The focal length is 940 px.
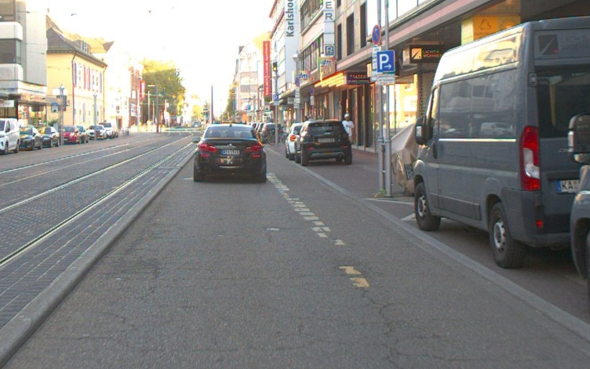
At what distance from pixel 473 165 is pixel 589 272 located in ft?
10.8

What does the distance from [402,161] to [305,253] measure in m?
8.16

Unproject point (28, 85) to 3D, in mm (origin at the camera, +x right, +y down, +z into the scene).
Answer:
(-22448, -7869, 77485)

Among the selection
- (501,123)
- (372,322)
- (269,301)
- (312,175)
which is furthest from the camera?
(312,175)

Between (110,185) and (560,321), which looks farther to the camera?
(110,185)

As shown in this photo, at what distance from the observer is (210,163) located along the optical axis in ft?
75.5

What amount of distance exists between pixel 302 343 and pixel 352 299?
1.63 m

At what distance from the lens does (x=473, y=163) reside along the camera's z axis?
11.1 meters

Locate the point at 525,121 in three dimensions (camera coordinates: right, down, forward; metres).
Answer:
(2.24, -0.59, 9.27)

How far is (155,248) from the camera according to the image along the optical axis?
11.4 metres

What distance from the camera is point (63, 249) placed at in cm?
1062

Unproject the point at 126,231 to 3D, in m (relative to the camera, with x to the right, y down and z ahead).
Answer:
(-2.30, 0.62, 12.74)

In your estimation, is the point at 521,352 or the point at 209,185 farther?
the point at 209,185

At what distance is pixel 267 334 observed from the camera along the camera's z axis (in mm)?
6972

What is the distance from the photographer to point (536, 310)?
796 centimetres

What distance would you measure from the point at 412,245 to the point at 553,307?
13.1 ft

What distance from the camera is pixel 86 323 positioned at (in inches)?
283

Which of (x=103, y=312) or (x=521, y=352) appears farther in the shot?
(x=103, y=312)

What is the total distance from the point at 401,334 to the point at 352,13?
41667 millimetres

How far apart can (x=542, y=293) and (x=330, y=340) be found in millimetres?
2693

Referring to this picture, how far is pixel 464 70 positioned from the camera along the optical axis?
11.3 m

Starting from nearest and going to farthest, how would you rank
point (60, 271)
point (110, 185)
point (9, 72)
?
point (60, 271), point (110, 185), point (9, 72)

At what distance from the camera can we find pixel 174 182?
23640mm
